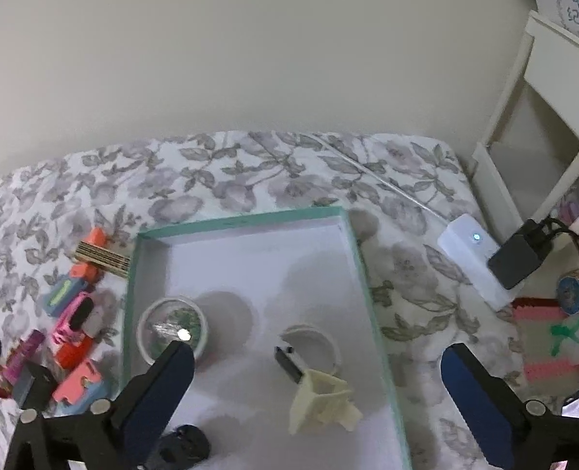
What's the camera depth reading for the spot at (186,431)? 0.190m
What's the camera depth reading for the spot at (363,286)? 0.268m
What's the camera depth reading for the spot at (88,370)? 0.221m
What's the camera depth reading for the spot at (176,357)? 0.094m
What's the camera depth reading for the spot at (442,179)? 0.385m
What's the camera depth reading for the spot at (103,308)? 0.280m
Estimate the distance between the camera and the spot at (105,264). 0.286m
